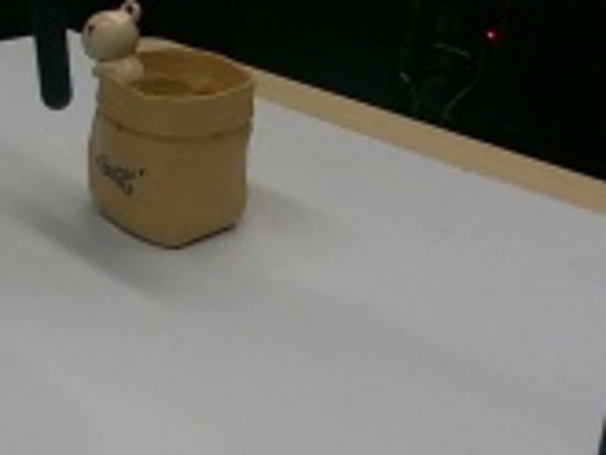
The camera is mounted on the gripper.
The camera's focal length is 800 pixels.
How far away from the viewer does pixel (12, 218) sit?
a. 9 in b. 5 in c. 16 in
c
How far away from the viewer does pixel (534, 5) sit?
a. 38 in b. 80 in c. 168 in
b
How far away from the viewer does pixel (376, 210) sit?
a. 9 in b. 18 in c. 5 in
b
